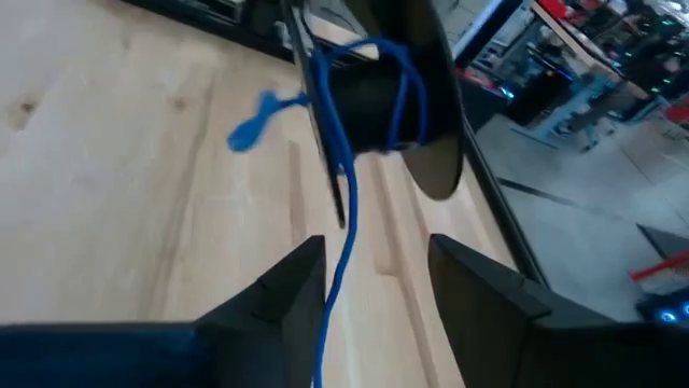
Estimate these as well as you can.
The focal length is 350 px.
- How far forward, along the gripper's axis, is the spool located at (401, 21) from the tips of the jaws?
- About 1.7 cm.
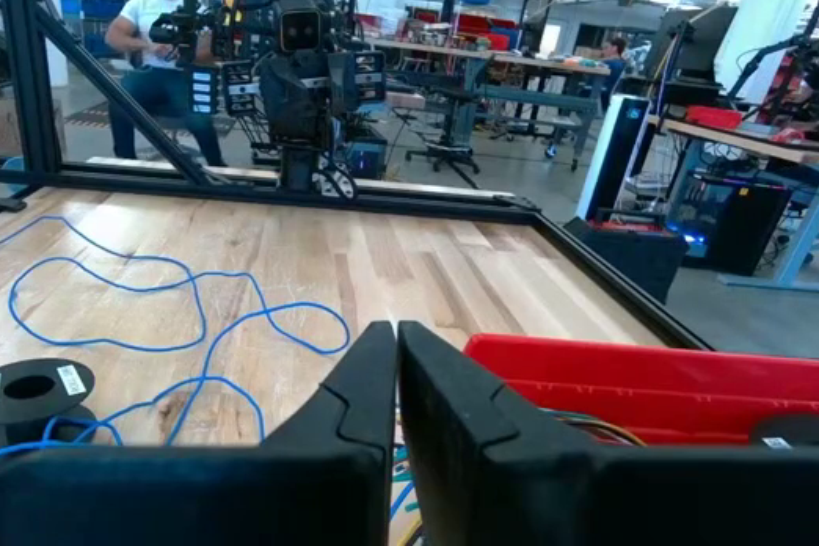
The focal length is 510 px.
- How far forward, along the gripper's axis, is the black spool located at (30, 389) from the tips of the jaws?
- About 16.4 cm.
